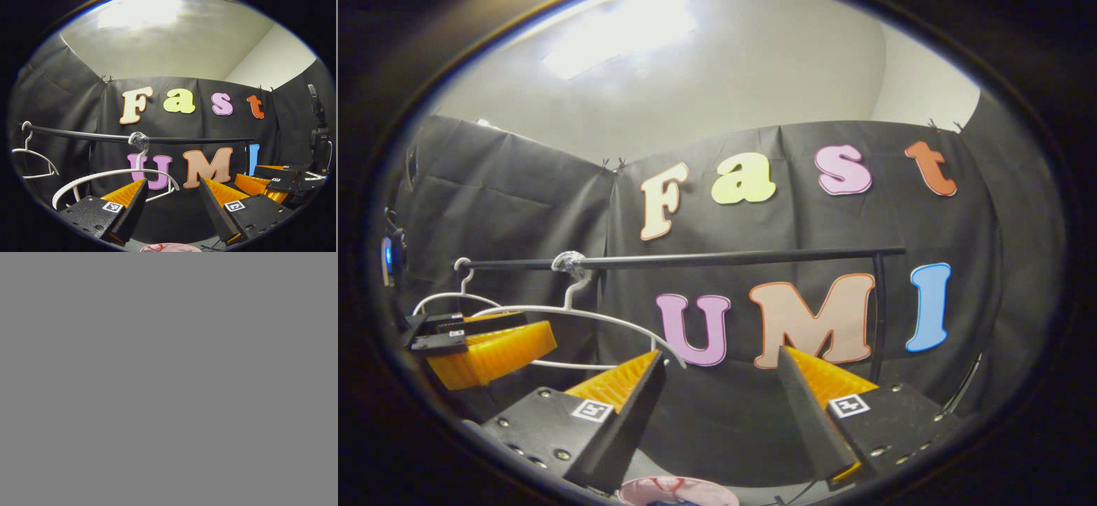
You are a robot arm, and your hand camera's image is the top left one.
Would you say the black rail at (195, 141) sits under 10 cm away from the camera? no
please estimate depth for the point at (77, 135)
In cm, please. I'd estimate 17.8 cm.
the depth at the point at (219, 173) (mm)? Somewhere near 624 mm.
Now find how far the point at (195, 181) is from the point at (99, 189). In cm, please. Around 68.0 cm, point to point.
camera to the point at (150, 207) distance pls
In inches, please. The depth is 21.2 in.
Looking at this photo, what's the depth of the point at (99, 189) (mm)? 565 mm from the camera.
